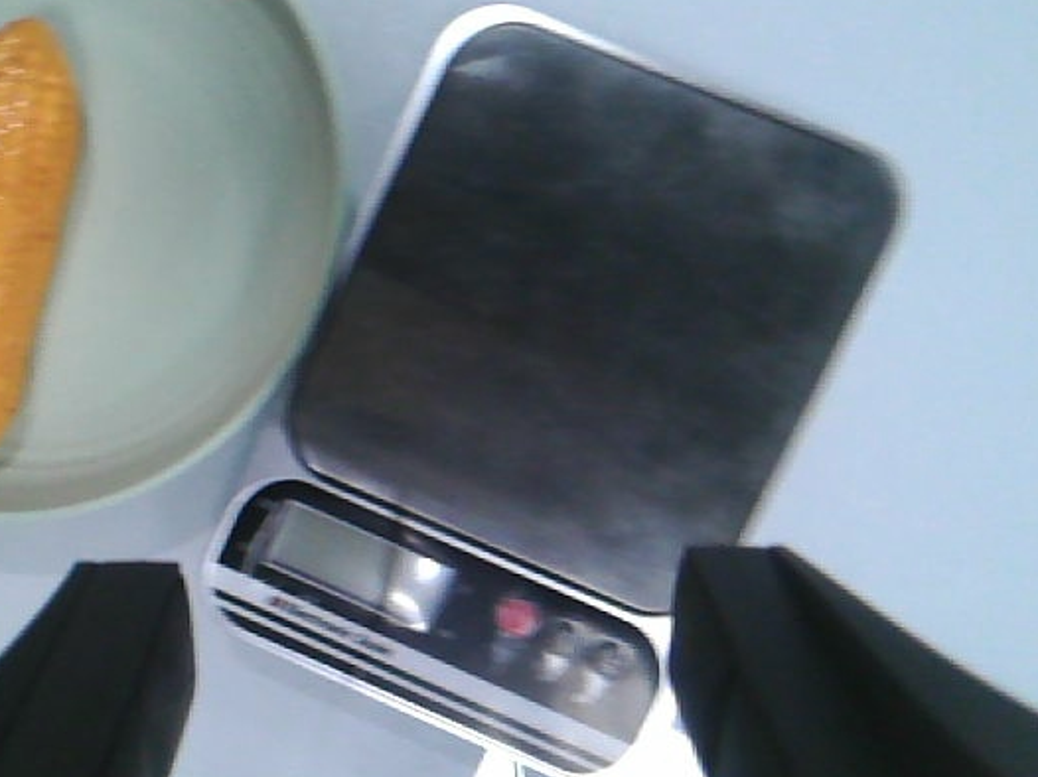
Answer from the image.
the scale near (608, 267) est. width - 13 cm.
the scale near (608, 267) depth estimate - 28 cm.
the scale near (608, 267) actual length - 20 cm.
